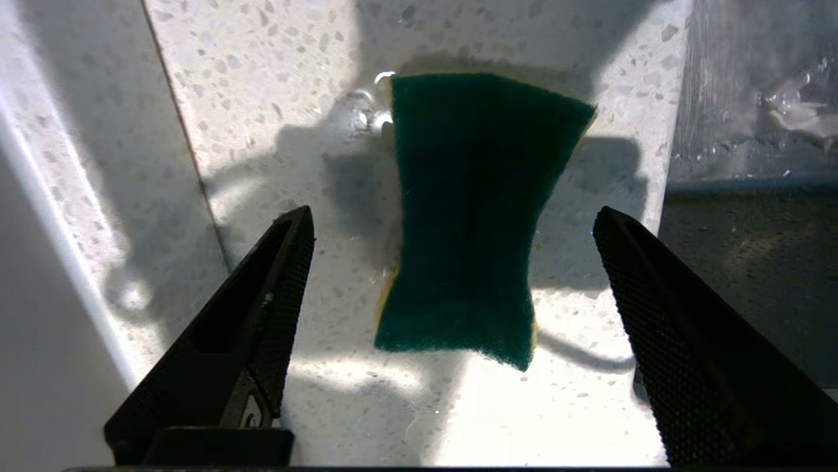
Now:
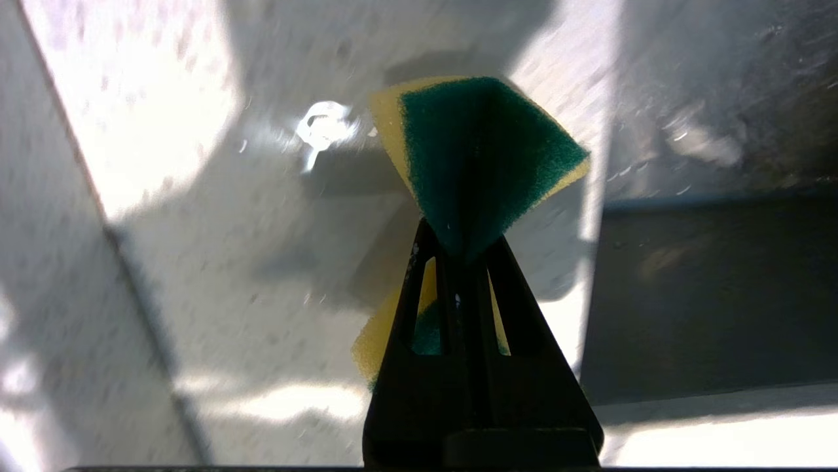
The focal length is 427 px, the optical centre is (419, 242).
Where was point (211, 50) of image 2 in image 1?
[291, 17]
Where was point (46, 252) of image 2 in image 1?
[153, 198]
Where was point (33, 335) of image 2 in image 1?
[143, 266]
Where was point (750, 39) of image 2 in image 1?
out of view
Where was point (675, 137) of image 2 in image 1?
[781, 111]
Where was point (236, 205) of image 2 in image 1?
[309, 164]
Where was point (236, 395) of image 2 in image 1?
[305, 341]
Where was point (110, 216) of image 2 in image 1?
[204, 170]
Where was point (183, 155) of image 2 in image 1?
[265, 116]
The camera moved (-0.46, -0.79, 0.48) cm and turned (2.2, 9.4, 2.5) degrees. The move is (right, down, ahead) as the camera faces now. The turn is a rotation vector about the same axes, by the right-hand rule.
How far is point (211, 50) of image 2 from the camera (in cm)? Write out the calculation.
Same point in image 1: (291, 17)
Lens distortion: small
With the camera's turn undone = (291, 17) rotated by (-2.2, -9.4, -2.5) degrees = (203, 31)
Parallax in y = 31 − 50 = -19 px
Pixels from centre = 31 − 242 = -211 px
Depth = (focal length × move down − pixels from centre × move ahead) / parallax = (427 × (-0.79) − (-211) × 0.48) / (-19) = (-337.33 − (-101.28)) / (-19) = -236.05 / (-19) = 12.4 cm
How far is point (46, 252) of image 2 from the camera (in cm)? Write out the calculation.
Same point in image 1: (153, 198)
Lens distortion: small
With the camera's turn undone = (153, 198) rotated by (-2.2, -9.4, -2.5) degrees = (43, 225)
Parallax in y = 225 − 252 = -27 px
Pixels from centre = 225 − 242 = -17 px
Depth = (focal length × move down − pixels from centre × move ahead) / parallax = (427 × (-0.79) − (-17) × 0.48) / (-27) = (-337.33 − (-8.16)) / (-27) = -329.17 / (-27) = 12.2 cm
